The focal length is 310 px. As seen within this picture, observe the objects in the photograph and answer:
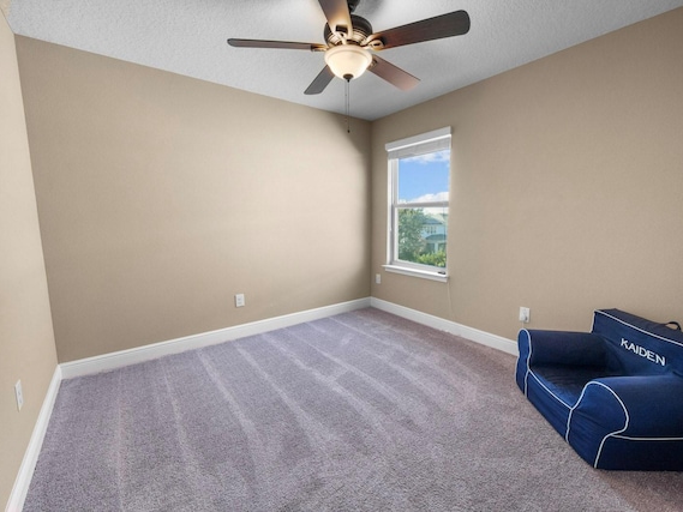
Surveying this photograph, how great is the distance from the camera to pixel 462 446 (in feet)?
5.56

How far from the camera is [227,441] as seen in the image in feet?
5.95

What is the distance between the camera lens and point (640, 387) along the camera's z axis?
1.44m

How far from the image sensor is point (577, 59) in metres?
2.24

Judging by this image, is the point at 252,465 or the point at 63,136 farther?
the point at 63,136

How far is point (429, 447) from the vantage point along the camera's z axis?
5.57 feet

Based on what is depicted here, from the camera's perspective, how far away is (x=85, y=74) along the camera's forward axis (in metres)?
2.48

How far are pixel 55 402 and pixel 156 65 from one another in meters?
2.66

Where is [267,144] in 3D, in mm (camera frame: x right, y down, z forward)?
(-775, -1180, 3358)

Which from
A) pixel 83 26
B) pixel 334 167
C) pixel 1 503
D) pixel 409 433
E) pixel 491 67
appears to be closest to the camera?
pixel 1 503

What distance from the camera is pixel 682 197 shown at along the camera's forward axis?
1841 millimetres

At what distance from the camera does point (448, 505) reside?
135 cm

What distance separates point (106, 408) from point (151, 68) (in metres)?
2.65

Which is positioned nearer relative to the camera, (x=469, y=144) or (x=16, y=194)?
(x=16, y=194)

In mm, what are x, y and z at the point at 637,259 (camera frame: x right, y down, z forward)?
(2027, 25, 2040)

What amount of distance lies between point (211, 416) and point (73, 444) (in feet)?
2.32

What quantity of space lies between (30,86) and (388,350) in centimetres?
340

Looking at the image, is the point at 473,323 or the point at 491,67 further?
the point at 473,323

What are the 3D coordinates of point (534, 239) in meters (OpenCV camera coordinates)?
(1.66, -0.14, 2.61)

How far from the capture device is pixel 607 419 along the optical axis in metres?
1.44

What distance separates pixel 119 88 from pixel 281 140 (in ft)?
4.63

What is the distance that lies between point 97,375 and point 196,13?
273 centimetres

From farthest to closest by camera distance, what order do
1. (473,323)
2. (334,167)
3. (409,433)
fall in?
(334,167) → (473,323) → (409,433)
